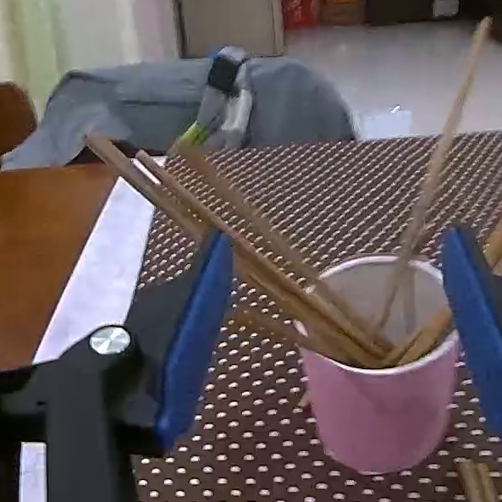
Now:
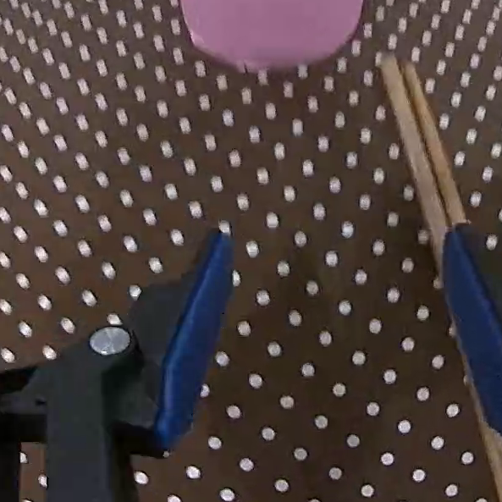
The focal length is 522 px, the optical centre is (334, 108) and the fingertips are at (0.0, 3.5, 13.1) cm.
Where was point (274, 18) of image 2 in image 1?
[385, 444]
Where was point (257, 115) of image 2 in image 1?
out of view
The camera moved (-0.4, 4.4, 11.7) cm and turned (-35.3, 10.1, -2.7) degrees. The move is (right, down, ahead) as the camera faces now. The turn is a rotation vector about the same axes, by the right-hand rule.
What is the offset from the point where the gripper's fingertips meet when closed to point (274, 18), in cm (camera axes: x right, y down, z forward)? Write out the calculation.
Match in image 1: (385, 444)
Lens distortion: too large to triangulate
Depth by eye: about 18.1 cm
Right of the camera = (x - centre x) * depth / focal length = (274 - 334) * 18.1 / 522 = -2.1 cm
Down from the camera = (y - centre y) * depth / focal length = (18 - 108) * 18.1 / 522 = -3.1 cm
From the fingertips = (right, down, depth) - fingertips = (-2.1, -3.1, 18.1) - (0.0, 3.5, 13.1) = (-2.1, -6.6, 5.0) cm
If I closed now, would that point be between the fingertips? no
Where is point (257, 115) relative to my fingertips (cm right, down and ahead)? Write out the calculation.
Match in image 1: out of view, so can't triangulate
Depth by eye: about 19.2 cm
Right of the camera = (x - centre x) * depth / focal length = (257 - 334) * 19.2 / 522 = -2.8 cm
Down from the camera = (y - centre y) * depth / focal length = (115 - 108) * 19.2 / 522 = 0.3 cm
From the fingertips = (right, down, depth) - fingertips = (-2.8, 0.3, 19.2) - (0.0, 3.5, 13.1) = (-2.8, -3.2, 6.1) cm
If I closed now, would that point be between the fingertips? no
